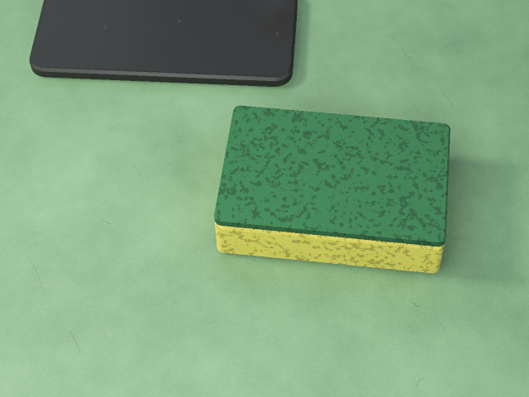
So how far away from us is point (306,205) in this picture, in centimetres? Number only.
Answer:
55.8
Could you estimate how far the sponge located at (334,188) is from the camera, in centimetres? Number only.
Answer:
56.4
The sponge located at (334,188) from point (445,120), distance, in centimetres? Number only.
Answer:
10.0
What depth does the camera see point (445,120) at, in centimetres? Number only.
Answer:
62.9
From this vantage point, how far off is point (520,29), in centimetres? Number only.
Answer:
66.7
Find the distance between point (444,112) and the camera. In centimetres, please. Number only.
Answer:
63.2
Determine whether point (336,41) or point (57,271) is closer to the camera.
Answer:
point (57,271)
What's the camera's distance to point (259,26), in centimetres? Number only.
Answer:
66.1
